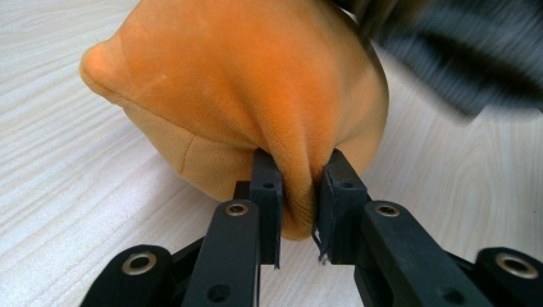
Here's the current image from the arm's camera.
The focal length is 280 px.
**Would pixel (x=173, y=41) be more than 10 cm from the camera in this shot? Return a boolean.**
false

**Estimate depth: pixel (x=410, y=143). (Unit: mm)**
I'd say 236 mm.

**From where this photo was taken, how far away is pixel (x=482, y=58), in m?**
0.087 m from the camera.

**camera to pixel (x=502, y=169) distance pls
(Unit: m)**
Depth: 0.239 m.

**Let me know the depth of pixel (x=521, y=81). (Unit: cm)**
Somewhere near 8.5 cm.

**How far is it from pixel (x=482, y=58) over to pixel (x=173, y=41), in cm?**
Approximately 9.7 cm.

